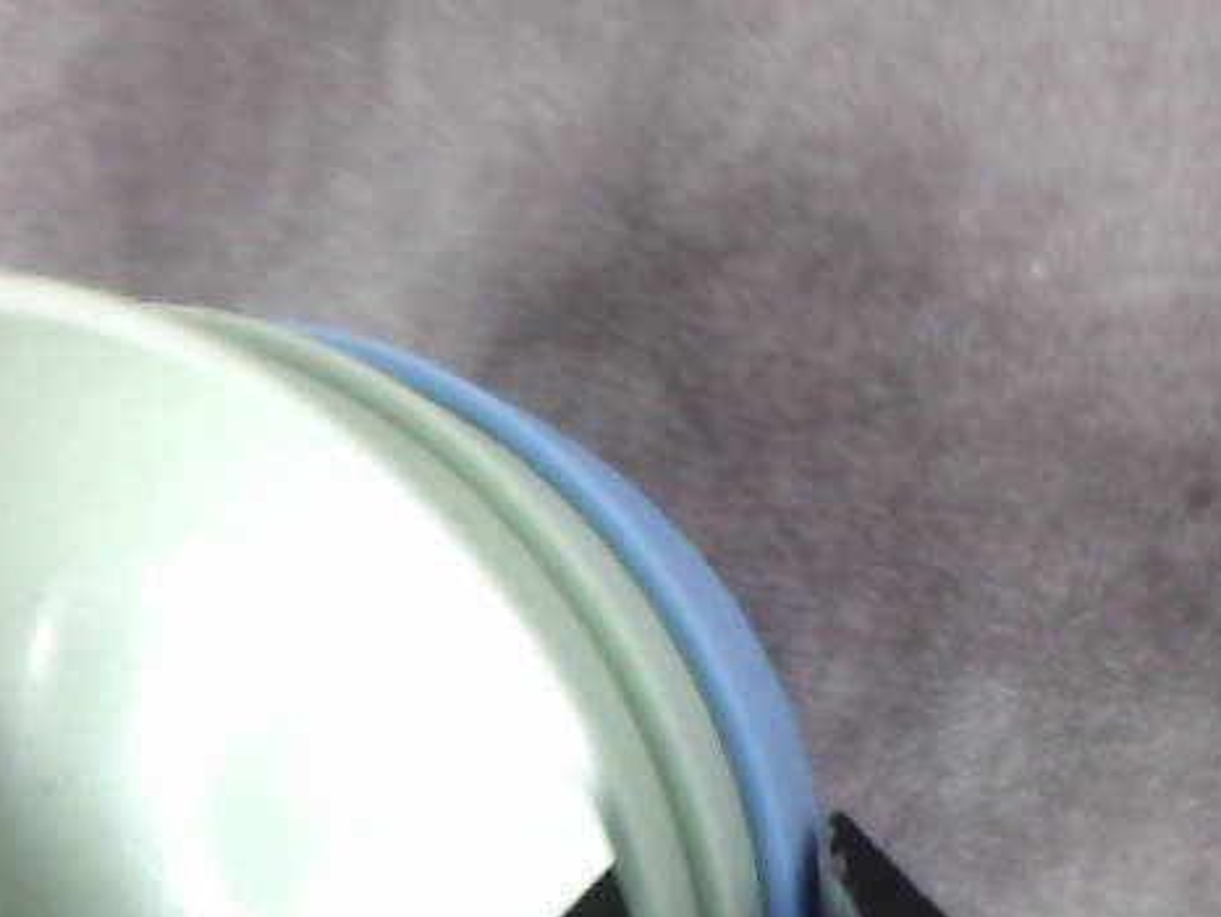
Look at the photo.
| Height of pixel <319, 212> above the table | 0 centimeters |
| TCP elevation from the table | 5 centimeters |
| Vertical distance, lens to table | 17 centimeters |
